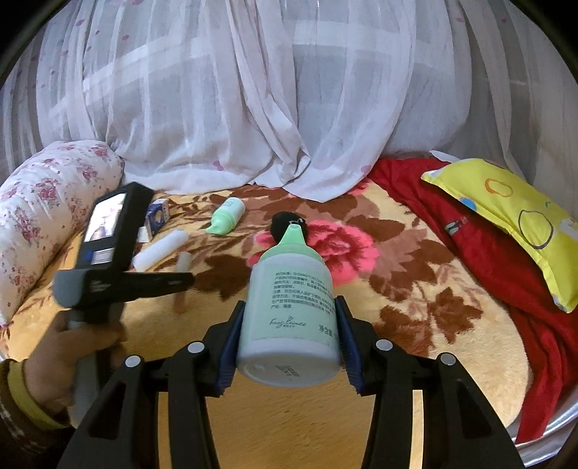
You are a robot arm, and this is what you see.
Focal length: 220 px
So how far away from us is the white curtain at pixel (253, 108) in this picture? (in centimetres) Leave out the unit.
42.9
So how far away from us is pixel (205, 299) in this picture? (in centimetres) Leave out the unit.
28.2
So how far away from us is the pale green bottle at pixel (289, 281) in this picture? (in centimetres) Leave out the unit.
10.1
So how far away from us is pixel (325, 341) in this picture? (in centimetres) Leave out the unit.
8.4
